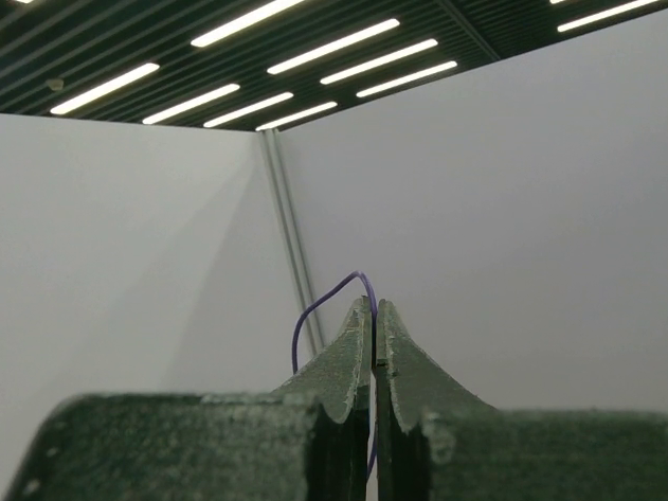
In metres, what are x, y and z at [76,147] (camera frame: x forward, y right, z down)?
(0.641, -0.340, -0.136)

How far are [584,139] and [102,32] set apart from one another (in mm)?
3012

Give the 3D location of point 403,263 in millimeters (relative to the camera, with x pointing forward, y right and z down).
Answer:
(861, 134, 24)

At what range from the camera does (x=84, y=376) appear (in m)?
0.605

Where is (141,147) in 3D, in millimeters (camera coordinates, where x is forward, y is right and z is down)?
(721, -288, -155)

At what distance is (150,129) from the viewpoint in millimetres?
737

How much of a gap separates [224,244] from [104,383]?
0.971 ft

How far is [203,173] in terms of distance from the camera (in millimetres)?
812

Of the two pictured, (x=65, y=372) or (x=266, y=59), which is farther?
(x=266, y=59)

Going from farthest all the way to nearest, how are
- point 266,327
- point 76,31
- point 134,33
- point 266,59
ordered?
point 266,59
point 134,33
point 76,31
point 266,327

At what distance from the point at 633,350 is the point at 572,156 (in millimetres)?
331

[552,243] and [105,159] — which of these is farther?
[552,243]

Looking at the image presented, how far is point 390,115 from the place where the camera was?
2.720 feet

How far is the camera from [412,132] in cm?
81.4

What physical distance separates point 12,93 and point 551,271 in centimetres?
418.3

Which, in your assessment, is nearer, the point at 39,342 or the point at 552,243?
the point at 39,342

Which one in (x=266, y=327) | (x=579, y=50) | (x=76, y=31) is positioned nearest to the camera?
(x=579, y=50)

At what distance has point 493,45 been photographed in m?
3.368

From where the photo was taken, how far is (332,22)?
9.840 feet

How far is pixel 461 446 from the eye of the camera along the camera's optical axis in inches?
1.23

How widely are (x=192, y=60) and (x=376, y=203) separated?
304.1 centimetres

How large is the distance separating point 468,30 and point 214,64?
185.9cm

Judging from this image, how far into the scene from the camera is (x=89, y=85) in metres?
3.685
